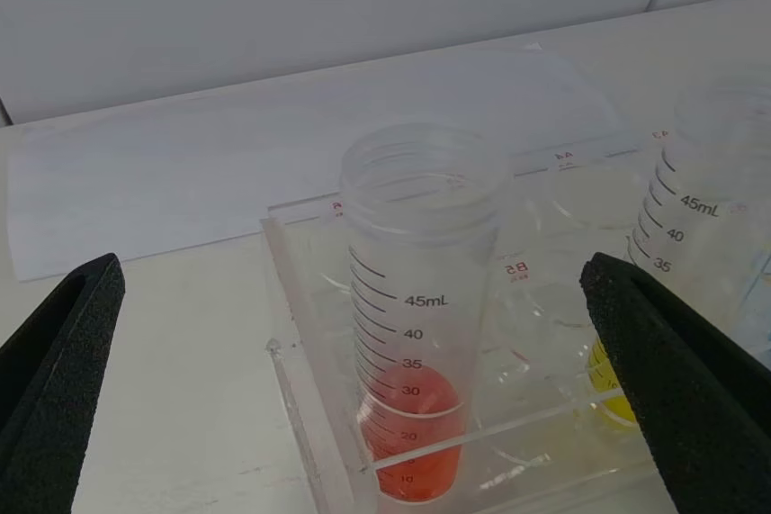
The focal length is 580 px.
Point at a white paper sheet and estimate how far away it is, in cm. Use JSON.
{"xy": [156, 180], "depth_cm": 27.9}
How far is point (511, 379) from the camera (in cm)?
21.3
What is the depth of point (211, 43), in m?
0.310
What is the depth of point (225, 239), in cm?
25.8
